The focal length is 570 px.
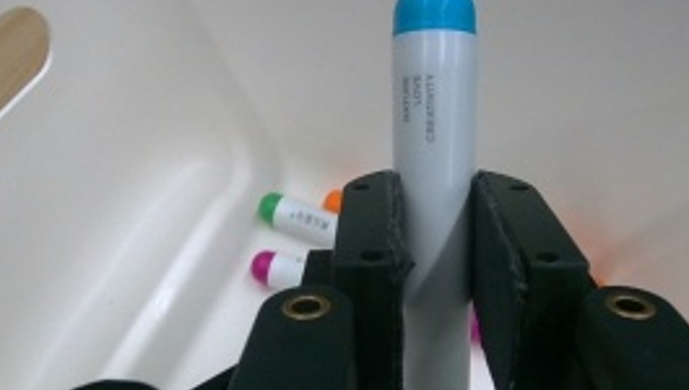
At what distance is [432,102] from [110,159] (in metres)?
0.17

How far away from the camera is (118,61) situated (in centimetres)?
22.4

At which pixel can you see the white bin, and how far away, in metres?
(682, 126), 0.178 metres

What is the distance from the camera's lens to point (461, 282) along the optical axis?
10.7 centimetres

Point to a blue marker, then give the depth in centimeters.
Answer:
[432,191], 10.5 centimeters

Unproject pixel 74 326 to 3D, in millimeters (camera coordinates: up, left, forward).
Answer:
(-52, 105, 227)

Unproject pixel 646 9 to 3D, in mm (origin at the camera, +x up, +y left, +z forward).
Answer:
(54, -88, 160)

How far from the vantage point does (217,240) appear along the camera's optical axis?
0.26 meters

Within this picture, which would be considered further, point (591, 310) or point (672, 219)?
point (672, 219)

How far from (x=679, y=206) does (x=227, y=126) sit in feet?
0.64

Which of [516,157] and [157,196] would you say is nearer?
[516,157]

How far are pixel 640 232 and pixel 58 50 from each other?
22.4 cm

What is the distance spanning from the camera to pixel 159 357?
23.0cm

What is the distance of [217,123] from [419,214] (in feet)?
0.59

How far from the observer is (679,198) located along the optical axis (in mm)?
195

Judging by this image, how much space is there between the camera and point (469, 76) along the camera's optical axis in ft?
0.34

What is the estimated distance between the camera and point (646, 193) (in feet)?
0.66

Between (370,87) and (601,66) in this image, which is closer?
(601,66)

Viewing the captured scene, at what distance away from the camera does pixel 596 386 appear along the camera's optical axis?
0.220ft
